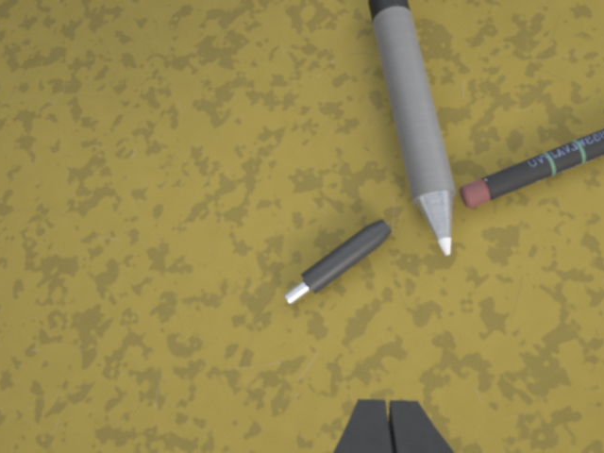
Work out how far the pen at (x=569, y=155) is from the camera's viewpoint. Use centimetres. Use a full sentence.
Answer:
The camera sees the pen at (x=569, y=155) at a depth of 21.2 cm.
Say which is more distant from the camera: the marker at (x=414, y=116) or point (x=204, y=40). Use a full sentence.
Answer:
Of the marker at (x=414, y=116) and point (x=204, y=40), the more remote from the camera is point (x=204, y=40).
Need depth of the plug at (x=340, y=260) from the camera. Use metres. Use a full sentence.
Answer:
In camera coordinates, the plug at (x=340, y=260) has a depth of 0.221 m.
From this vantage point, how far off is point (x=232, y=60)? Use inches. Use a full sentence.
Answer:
The camera sees point (x=232, y=60) at a depth of 10.6 in.
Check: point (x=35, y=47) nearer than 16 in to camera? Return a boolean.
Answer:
True
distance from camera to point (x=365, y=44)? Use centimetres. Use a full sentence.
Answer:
The camera is separated from point (x=365, y=44) by 25.6 cm.
